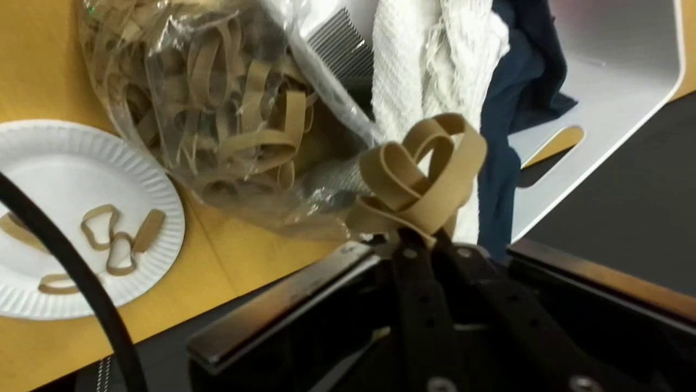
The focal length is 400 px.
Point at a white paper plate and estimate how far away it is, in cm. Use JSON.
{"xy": [73, 166], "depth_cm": 38.0}
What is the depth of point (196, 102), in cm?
25.2
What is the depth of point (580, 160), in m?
0.44
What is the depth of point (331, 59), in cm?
40.8
